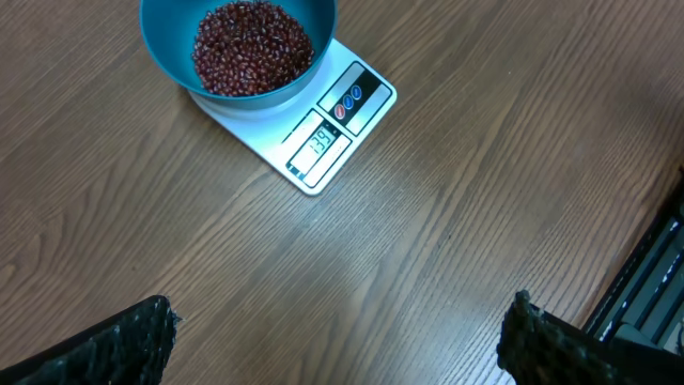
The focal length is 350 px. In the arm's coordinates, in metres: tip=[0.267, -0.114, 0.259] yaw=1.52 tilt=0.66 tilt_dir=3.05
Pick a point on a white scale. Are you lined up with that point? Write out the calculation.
White scale: pixel (307, 133)
Going straight down, the gripper lands at: (332, 278)
Offset right in the image ≈ -0.030 m
Offset up in the image ≈ 0.148 m
Image right, in the arm's axes = (cos(yaw), sin(yaw)) = (cos(1.52), sin(1.52)) = (0.051, 0.999)
Image up, in the arm's axes = (-sin(yaw), cos(yaw)) = (-0.999, 0.051)
Move = offset right × image right + offset up × image up = -0.030 × (0.051, 0.999) + 0.148 × (-0.999, 0.051) = (-0.149, -0.022) m
New position = tip + move = (0.267, -0.114) + (-0.149, -0.022) = (0.118, -0.136) m
Distance to move = √((-0.149)² + (-0.022)²) = 0.151 m
Lined up (within 0.02 m)? 0.151 ≥ 0.02, so no
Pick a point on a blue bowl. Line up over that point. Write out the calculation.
Blue bowl: pixel (172, 17)
Going straight down, the gripper lands at: (332, 278)
Offset right in the image ≈ -0.153 m
Offset up in the image ≈ 0.236 m
Image right, in the arm's axes = (cos(yaw), sin(yaw)) = (cos(1.52), sin(1.52)) = (0.051, 0.999)
Image up, in the arm's axes = (-sin(yaw), cos(yaw)) = (-0.999, 0.051)
Move = offset right × image right + offset up × image up = -0.153 × (0.051, 0.999) + 0.236 × (-0.999, 0.051) = (-0.244, -0.141) m
New position = tip + move = (0.267, -0.114) + (-0.244, -0.141) = (0.023, -0.255) m
Distance to move = √((-0.244)² + (-0.141)²) = 0.282 m
Lined up before moving (within 0.02 m)? 0.282 ≥ 0.02, so no
